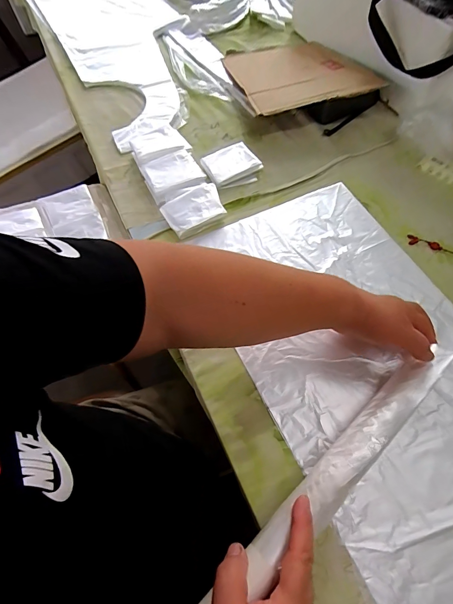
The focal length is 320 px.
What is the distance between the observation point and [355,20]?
76.7 centimetres

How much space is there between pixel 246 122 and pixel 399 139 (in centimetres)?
30.1

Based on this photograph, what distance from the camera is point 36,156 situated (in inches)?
52.56

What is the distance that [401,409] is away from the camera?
325 millimetres

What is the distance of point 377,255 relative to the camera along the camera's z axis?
497 millimetres

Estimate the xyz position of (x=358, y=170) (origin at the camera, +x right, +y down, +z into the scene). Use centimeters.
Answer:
(24.6, -22.7, 60.4)

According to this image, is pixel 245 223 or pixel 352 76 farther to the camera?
pixel 352 76

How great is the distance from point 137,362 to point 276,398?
55.1 centimetres

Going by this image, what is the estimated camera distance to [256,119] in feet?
2.267

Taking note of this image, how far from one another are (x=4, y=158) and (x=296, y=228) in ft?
5.123

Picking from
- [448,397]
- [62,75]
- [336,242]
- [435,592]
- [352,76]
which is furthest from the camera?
[62,75]

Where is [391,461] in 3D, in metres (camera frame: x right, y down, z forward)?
(0.192, 0.187, 0.336)

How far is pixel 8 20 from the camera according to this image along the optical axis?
2.191 metres

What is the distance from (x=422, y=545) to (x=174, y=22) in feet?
3.848

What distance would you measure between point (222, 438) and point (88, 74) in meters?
0.870

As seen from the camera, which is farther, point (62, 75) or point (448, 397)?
point (62, 75)

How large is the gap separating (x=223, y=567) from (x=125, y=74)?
0.955m

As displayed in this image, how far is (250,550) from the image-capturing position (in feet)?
0.876

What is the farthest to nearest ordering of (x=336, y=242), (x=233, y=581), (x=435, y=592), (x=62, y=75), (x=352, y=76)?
(x=62, y=75) → (x=352, y=76) → (x=336, y=242) → (x=435, y=592) → (x=233, y=581)

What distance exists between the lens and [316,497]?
0.919 feet

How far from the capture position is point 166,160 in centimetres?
60.7

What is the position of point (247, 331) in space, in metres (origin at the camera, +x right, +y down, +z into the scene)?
(0.023, 0.033, 0.317)

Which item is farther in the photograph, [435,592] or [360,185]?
[360,185]
